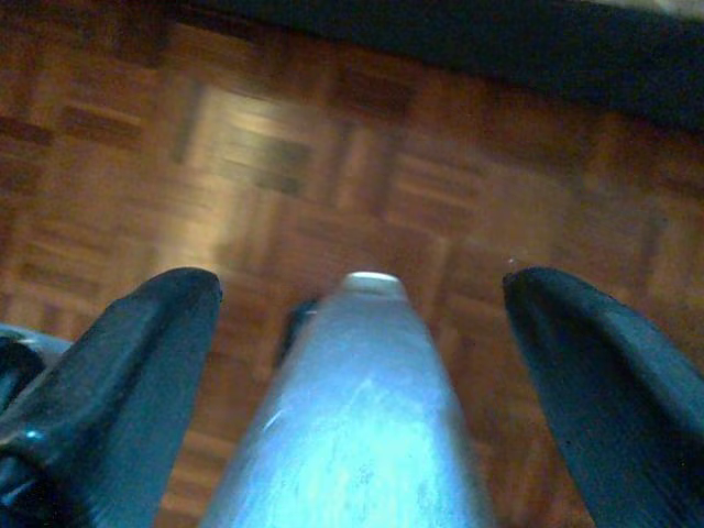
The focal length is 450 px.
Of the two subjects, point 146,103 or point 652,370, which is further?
point 146,103

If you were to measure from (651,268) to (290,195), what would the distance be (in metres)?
0.552

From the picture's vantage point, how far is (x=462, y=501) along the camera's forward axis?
0.104 meters

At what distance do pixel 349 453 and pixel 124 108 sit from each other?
0.662m

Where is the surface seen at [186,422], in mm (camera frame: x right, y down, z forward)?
(-31, 32, 85)

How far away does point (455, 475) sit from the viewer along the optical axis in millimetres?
110

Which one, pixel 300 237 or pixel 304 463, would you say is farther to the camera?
pixel 300 237

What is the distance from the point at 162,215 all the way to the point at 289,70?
27.4 centimetres

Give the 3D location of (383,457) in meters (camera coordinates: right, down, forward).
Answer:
(0.009, 0.050, 0.110)

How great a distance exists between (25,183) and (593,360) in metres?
0.769

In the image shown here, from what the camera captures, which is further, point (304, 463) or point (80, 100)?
point (80, 100)

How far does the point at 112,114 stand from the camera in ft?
2.066

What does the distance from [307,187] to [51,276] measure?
0.396 m

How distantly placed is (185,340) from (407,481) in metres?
0.062

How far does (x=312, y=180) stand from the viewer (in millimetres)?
636

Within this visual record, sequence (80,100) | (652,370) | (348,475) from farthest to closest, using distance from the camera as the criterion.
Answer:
1. (80,100)
2. (348,475)
3. (652,370)

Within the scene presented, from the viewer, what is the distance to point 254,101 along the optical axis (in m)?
0.628

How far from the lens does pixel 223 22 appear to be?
0.621 metres

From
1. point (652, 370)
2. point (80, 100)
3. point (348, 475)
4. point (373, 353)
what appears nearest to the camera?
point (652, 370)

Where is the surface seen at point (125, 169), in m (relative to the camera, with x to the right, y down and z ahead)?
(-0.316, -0.124, 0.633)

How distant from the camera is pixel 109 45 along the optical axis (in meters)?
0.625

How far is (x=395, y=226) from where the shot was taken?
0.647m

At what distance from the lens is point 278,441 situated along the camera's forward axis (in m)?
0.115
